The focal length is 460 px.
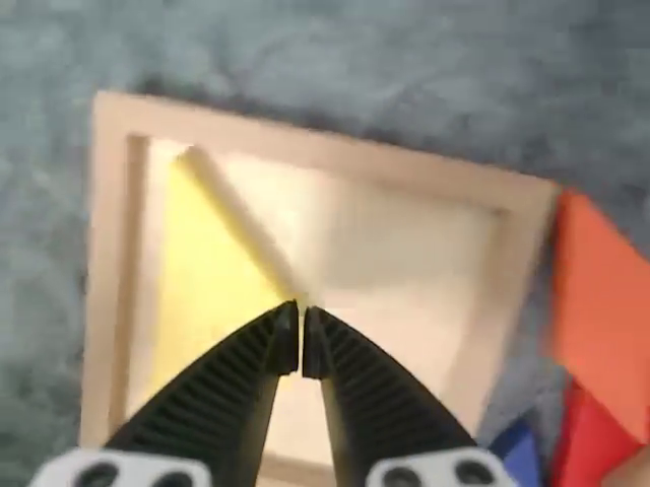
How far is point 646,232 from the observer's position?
12.8 cm

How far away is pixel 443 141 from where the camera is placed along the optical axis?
124 mm

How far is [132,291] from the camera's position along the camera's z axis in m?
0.137

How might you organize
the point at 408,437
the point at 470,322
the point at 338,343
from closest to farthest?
the point at 408,437 → the point at 338,343 → the point at 470,322

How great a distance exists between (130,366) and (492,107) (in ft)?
0.433

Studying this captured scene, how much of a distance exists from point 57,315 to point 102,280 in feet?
0.094

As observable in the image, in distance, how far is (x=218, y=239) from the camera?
0.416ft

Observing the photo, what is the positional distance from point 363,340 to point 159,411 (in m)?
0.047

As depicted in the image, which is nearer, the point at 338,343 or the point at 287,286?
the point at 338,343

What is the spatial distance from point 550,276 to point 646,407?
0.153 ft

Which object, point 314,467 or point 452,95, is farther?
point 314,467

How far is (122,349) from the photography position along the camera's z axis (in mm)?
143

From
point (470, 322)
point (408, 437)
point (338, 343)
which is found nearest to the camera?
point (408, 437)

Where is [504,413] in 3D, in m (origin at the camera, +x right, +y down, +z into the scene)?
(0.059, 0.057, 0.149)

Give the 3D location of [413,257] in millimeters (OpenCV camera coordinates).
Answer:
(27, 5, 130)

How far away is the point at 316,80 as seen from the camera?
0.121 m

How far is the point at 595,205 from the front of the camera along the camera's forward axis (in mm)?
127

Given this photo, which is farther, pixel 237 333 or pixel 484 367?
pixel 484 367

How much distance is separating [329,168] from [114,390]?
9.8 centimetres

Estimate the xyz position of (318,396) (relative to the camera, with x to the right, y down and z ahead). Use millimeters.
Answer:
(0, 51, 148)

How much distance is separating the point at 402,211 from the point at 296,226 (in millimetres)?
30

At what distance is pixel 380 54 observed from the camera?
0.389ft

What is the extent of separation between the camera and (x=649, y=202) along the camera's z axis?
12.5 centimetres
